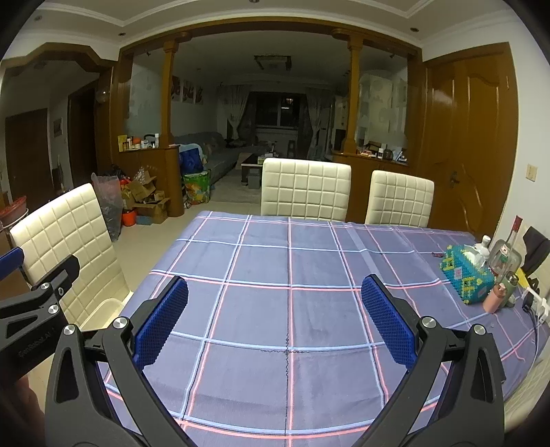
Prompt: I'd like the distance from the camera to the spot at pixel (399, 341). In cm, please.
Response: around 7.3 cm

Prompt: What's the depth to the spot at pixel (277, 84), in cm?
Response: around 477.4 cm

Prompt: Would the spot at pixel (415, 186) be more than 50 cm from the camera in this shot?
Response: yep

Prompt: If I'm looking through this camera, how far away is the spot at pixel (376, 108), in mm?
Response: around 2113 mm

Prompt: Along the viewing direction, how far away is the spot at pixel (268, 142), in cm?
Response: around 529.4 cm

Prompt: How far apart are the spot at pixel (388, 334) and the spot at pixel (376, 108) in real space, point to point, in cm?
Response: around 274.7 cm

